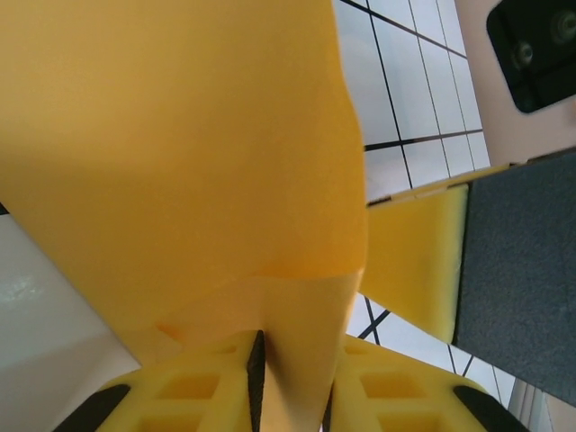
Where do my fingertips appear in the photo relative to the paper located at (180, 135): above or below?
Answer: below
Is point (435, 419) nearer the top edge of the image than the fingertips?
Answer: no
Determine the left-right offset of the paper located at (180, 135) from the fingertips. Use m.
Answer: 0.038 metres left
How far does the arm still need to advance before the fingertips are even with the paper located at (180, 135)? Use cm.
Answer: 5.3 centimetres
